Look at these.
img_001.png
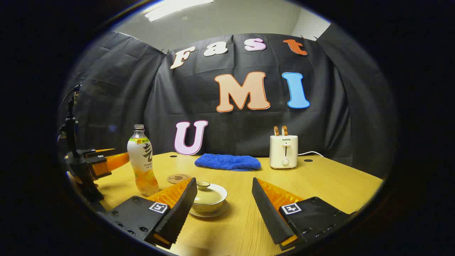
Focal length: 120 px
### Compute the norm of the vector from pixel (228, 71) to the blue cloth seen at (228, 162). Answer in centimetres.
77.8 centimeters

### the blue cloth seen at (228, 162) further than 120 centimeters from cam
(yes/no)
No

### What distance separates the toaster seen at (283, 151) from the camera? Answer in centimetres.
44.7 centimeters

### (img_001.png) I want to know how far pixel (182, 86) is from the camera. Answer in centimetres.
94.6 centimeters

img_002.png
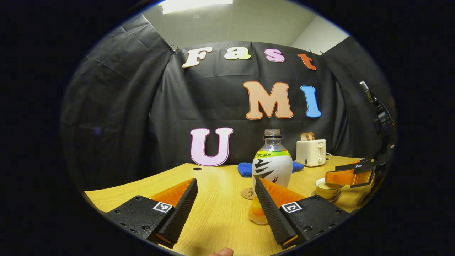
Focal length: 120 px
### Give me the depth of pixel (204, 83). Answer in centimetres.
77.7 centimeters

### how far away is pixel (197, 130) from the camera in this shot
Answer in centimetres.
75.5 centimeters

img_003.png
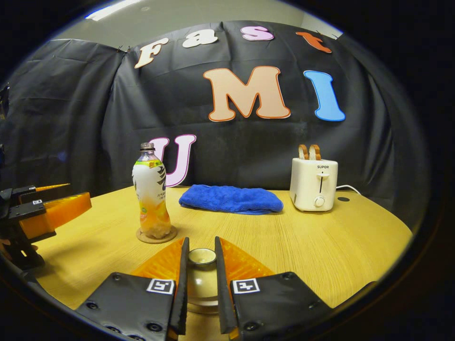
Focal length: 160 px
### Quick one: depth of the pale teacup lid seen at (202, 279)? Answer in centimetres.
8.4 centimeters

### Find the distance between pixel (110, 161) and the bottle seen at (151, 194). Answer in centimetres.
92.7 centimeters

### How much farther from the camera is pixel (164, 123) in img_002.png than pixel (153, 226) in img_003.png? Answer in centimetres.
50.2 centimeters

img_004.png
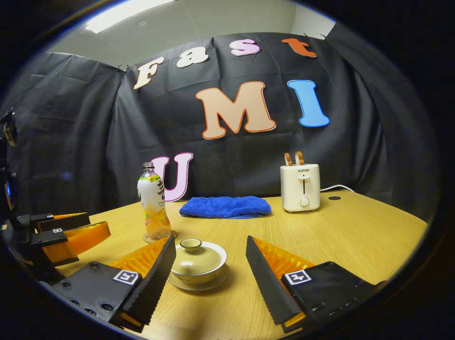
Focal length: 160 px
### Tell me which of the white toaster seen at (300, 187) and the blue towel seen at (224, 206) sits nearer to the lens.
The white toaster

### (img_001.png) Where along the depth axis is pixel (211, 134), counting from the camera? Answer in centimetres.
86.7 centimeters

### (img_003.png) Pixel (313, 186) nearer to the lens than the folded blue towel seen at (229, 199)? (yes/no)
Yes

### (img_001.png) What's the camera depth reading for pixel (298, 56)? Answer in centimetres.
60.3 centimeters

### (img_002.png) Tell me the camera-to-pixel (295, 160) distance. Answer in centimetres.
67.1 centimeters

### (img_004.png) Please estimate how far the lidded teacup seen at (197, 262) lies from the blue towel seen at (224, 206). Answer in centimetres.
38.8 centimeters

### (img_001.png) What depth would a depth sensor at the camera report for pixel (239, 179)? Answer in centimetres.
39.7 centimeters

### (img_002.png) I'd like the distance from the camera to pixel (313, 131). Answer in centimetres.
67.2 centimeters

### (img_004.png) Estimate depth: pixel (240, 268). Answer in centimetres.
20.3 centimeters

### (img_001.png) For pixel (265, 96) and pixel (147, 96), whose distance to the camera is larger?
Pixel (147, 96)

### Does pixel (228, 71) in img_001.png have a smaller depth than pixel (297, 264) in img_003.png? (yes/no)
No

